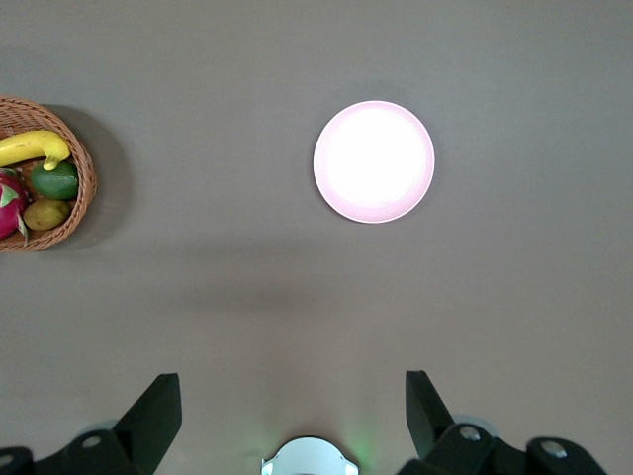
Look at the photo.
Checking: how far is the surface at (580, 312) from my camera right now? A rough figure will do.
I'd say 683 millimeters.
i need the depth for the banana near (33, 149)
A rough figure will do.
Maybe 607 millimeters.
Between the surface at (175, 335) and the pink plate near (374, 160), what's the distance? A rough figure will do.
Just about 482 millimeters.
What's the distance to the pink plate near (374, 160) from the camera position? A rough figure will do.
Around 641 millimeters.
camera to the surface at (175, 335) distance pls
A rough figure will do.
Maybe 712 millimeters.
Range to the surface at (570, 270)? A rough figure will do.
Close to 671 millimeters.
